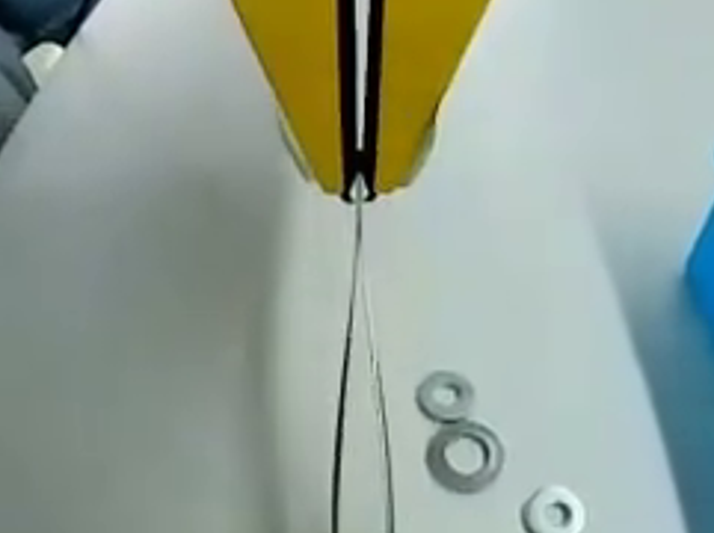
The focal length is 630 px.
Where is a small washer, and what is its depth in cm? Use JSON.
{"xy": [466, 481], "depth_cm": 14.7}
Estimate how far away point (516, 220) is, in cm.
20.9
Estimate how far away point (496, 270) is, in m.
0.194
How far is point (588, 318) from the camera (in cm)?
18.2
